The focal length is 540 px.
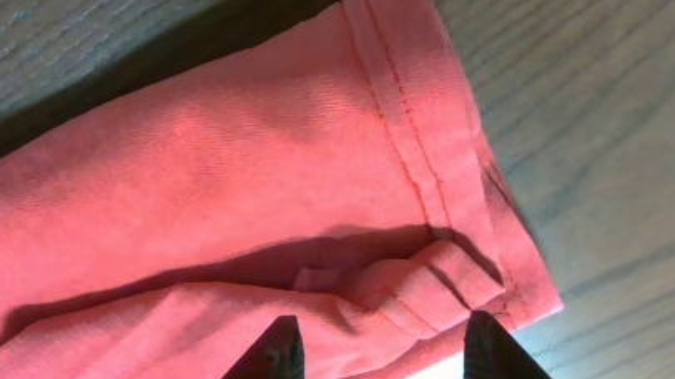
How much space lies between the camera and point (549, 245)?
0.610 feet

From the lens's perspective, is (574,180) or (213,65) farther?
(574,180)

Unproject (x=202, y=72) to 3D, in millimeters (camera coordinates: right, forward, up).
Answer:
(-35, 141, 30)

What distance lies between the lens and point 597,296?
20.0 centimetres

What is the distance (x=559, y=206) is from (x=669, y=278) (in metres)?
0.065

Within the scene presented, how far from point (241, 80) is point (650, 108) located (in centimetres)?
12.9

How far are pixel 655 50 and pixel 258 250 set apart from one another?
13.7 centimetres

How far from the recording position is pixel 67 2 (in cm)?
13.3

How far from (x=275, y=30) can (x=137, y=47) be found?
0.035 metres

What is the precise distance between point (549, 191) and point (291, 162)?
8.8 centimetres

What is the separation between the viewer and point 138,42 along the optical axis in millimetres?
139

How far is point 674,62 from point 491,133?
63 mm

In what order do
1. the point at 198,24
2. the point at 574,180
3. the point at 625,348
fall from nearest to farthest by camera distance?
the point at 198,24, the point at 574,180, the point at 625,348

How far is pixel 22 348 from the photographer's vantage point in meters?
0.172

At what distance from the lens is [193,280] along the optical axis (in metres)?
0.172

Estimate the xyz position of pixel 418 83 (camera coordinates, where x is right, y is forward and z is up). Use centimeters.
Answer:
(2.1, 13.8, 2.7)

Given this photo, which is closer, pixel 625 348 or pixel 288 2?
pixel 288 2

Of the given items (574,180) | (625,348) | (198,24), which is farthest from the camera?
(625,348)

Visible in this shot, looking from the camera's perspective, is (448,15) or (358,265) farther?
(358,265)

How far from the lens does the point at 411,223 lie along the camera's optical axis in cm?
16.9

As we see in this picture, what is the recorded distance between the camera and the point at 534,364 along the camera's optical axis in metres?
0.073

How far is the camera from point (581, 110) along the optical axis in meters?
0.163

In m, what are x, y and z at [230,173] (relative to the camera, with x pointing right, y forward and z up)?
(-0.029, 0.150, 0.005)
